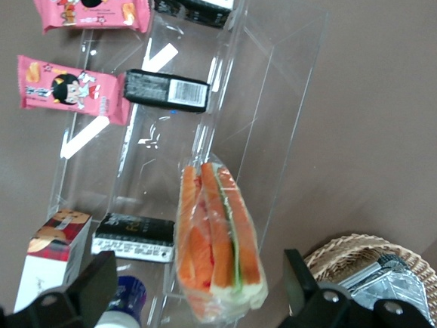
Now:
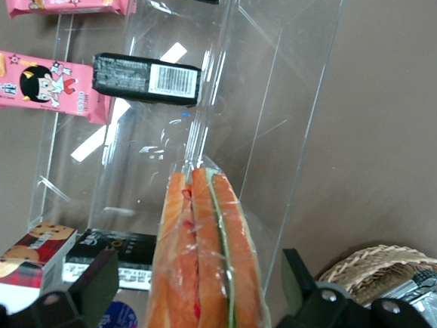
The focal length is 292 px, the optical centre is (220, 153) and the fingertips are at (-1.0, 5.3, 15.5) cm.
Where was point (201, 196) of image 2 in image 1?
[210, 184]
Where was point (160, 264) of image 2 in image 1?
[182, 231]
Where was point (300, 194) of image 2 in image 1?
[286, 189]
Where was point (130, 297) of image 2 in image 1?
[141, 272]
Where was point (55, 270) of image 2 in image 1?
[77, 248]
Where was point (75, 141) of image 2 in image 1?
[93, 139]
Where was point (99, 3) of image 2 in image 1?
[121, 23]
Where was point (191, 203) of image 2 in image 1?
[202, 189]
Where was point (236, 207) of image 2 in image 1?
[237, 192]
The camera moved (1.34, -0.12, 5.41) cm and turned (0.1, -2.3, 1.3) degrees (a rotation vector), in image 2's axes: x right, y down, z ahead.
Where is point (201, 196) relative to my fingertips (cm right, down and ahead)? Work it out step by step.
Same point in image 1: (210, 184)
Lens distortion: small
Corrected for the turn = (210, 184) rotated by (-0.1, 2.3, -1.3) degrees = (222, 185)
Shift in x = 222 - 201 = 21 px
Pixels from centre = 222 - 220 = 2 px
Depth = (focal length * move right - pixels from centre * move ahead) / shift = (292 * 1.34 - 2 * 5.41) / 21 = (391.28 - 10.82) / 21 = 380.46 / 21 = 18.1 cm
Right of the camera = (x - centre x) * depth / focal length = (201 - 220) * 18.1 / 292 = -1.2 cm
Down from the camera = (y - centre y) * depth / focal length = (196 - 153) * 18.1 / 292 = 2.7 cm
Offset = (right, down, depth) - fingertips = (-1.2, 2.7, 18.1) - (-1.0, 5.3, 15.5) = (-0.2, -2.6, 2.6) cm
Between the fingers? no
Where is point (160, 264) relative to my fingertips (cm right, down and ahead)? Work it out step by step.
Same point in image 1: (182, 231)
Lens distortion: small
Corrected for the turn = (182, 231) rotated by (-0.1, 2.3, -1.3) degrees = (196, 232)
Shift in x = 196 - 160 = 36 px
Pixels from centre = 196 - 220 = -24 px
Depth = (focal length * move right - pixels from centre * move ahead) / shift = (292 * 1.34 - (-24) * 5.41) / 36 = (391.28 - (-129.84)) / 36 = 521.12 / 36 = 14.5 cm
Right of the camera = (x - centre x) * depth / focal length = (160 - 220) * 14.5 / 292 = -3.0 cm
Down from the camera = (y - centre y) * depth / focal length = (264 - 153) * 14.5 / 292 = 5.5 cm
Offset = (right, down, depth) - fingertips = (-3.0, 5.5, 14.5) - (-1.0, 5.3, 15.5) = (-2.0, 0.2, -1.0) cm
Between the fingers? maybe
